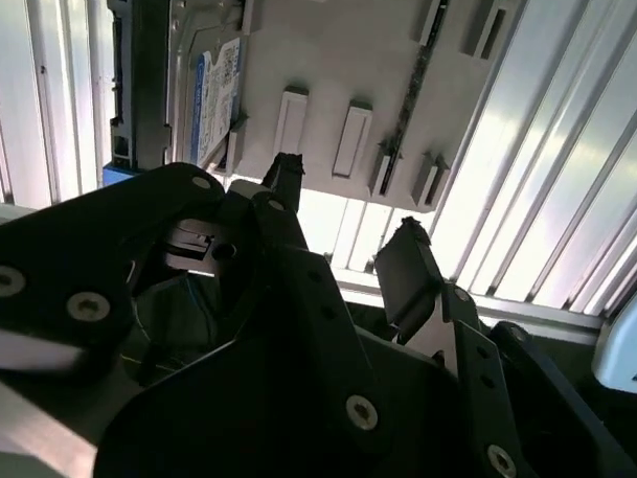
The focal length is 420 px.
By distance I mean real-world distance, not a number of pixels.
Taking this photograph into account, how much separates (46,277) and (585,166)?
368 millimetres

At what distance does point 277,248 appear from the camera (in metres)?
0.09

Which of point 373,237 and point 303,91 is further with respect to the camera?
point 373,237

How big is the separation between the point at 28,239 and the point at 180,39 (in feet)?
0.37

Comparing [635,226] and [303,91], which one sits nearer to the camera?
[303,91]

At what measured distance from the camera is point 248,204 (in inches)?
4.46

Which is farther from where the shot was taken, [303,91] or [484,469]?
[303,91]

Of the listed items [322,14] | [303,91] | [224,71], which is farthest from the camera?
[303,91]

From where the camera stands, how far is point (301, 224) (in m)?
0.36

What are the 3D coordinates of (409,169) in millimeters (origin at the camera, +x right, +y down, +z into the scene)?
(70, -53, 320)

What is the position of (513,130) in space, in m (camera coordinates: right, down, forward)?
(0.148, -0.083, 0.311)

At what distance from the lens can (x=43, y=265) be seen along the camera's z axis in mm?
64

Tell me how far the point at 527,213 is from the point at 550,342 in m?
0.15

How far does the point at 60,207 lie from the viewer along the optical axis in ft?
0.25

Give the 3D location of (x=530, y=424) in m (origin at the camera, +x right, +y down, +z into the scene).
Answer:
(0.050, 0.043, 0.096)

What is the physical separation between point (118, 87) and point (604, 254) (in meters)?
0.40

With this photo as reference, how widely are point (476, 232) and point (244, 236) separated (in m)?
0.29

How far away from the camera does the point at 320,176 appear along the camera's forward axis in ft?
1.07

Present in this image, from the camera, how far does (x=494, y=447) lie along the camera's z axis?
6.9 cm

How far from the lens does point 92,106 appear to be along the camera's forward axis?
31.0 centimetres

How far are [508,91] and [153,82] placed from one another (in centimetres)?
25.1

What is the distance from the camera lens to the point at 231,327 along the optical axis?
9.4 cm

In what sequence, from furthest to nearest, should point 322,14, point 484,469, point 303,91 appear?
1. point 303,91
2. point 322,14
3. point 484,469
